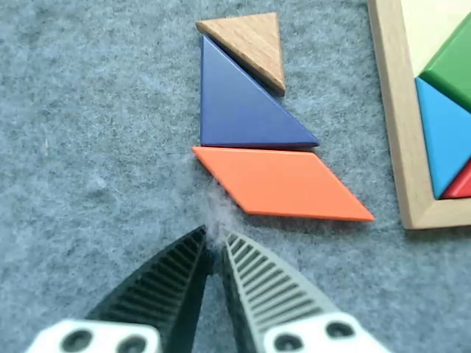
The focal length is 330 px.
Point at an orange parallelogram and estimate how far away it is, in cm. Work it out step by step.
Position in the image: (284, 183)
Edges: (280, 215), (285, 150)
Span in pixels = √((285 - 280)² + (215 - 150)²) = 65 px
Real span ≈ 2.5 cm
Depth = focal length · real span / span in pixels = 330 · 2.5 / 65 = 12.7 cm
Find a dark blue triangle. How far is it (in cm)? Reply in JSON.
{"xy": [239, 107], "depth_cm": 13.0}
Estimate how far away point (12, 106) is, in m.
0.14
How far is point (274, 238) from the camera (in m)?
0.13
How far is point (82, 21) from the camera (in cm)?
14.8
